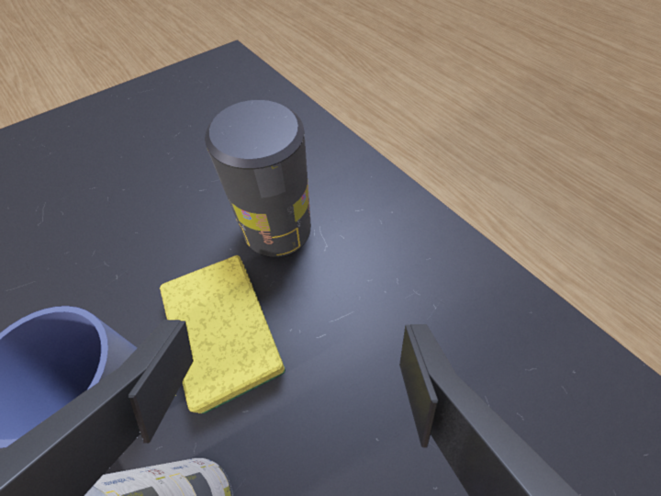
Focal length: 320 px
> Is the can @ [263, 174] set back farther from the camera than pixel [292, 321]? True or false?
False.
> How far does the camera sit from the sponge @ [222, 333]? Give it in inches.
Close to 9.3 inches.
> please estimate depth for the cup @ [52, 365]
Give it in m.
0.194 meters.
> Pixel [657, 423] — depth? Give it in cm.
Roughly 23.2 centimeters from the viewpoint.
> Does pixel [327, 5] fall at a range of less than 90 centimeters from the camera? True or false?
False.
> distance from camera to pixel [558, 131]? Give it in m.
It's roughly 1.505 meters from the lens.
